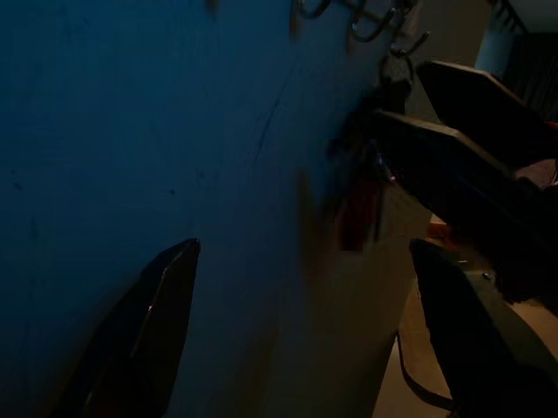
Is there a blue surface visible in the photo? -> Yes, a blue surface fills much of the left side of the photo.
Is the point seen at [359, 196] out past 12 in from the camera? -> nope
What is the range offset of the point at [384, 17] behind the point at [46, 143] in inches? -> 4.3 in
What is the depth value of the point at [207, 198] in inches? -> 5.2 in
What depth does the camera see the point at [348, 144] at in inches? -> 8.2 in
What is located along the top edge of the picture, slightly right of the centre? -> It is a set of curved metal hooks.
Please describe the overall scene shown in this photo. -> The photo shows a dimly lit indoor scene viewed at a tilted angle, with a blue wall-like surface on the left and curved metal hooks near the top. Dark objects, including something reddish, hang or sit near the surface, and dark gripper fingers extend into view from the lower part of the frame. A lighter, warmly lit area is visible on the right.
